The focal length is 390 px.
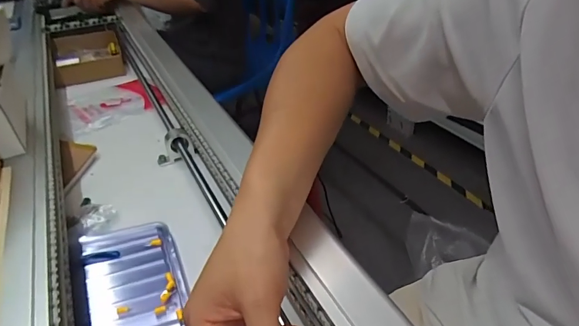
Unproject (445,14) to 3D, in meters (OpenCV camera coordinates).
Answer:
(0.117, -0.111, 0.302)

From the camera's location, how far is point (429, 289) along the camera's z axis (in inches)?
19.40

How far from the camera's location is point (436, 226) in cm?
106.1

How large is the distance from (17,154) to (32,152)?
1.6 cm

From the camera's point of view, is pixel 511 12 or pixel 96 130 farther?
pixel 96 130

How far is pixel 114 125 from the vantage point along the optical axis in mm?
752

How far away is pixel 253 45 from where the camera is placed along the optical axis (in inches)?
52.30

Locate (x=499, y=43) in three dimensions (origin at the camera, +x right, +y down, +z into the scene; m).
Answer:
(0.145, -0.082, 0.277)

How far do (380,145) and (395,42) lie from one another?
146.7cm

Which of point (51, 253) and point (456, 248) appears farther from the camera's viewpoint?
point (456, 248)

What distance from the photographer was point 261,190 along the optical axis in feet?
0.945

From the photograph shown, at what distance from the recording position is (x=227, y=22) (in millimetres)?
1171

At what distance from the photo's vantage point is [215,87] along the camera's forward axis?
139.9 centimetres

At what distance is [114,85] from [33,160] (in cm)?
47.0

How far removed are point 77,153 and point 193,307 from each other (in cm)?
48.5

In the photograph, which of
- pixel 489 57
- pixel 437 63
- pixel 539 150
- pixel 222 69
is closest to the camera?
pixel 539 150

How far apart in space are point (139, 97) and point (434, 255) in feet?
2.734

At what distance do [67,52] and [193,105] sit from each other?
2.247 ft

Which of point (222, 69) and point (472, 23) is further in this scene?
point (222, 69)

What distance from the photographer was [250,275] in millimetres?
251

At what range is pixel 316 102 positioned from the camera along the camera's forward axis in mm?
378

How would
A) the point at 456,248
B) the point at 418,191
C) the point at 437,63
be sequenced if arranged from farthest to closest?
the point at 418,191
the point at 456,248
the point at 437,63

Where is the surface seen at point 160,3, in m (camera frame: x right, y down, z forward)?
(-0.337, -0.414, 1.043)
